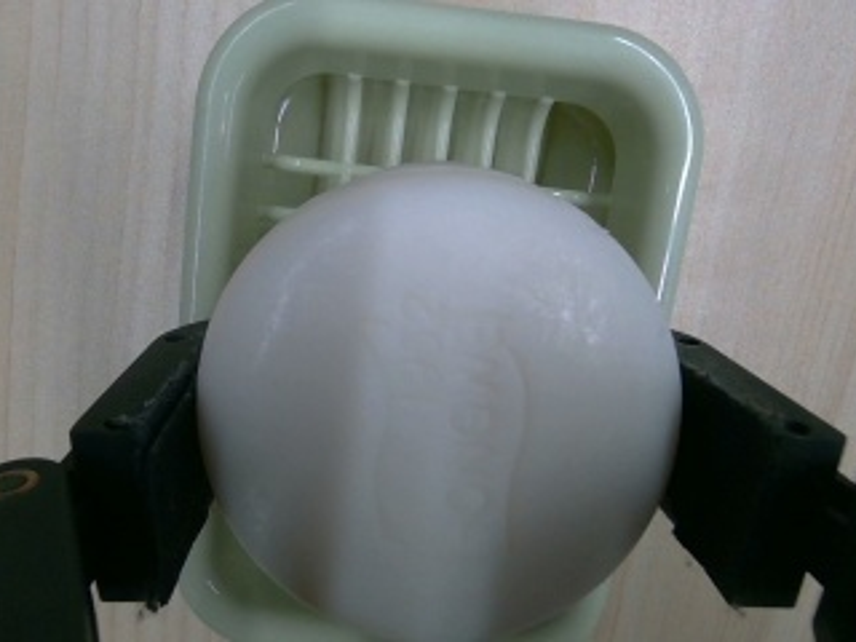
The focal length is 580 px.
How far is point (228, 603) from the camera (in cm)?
11.5
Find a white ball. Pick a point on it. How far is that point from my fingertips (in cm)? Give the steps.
Where the fingertips would meet: pixel (421, 359), depth ≈ 11.4 cm
White ball: pixel (440, 367), depth ≈ 6.8 cm
Forward = object depth − fingertip depth = 6.8 − 11.4 = -4.6 cm
Right of the fingertips ≈ -0.2 cm
Down from the fingertips ≈ -0.2 cm
Straight-line distance = √(forward² + right² + down²) = √((-4.6)² + (-0.2)² + (-0.2)²) = 4.6 cm
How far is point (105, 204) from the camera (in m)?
0.131
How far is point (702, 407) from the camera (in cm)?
7.8
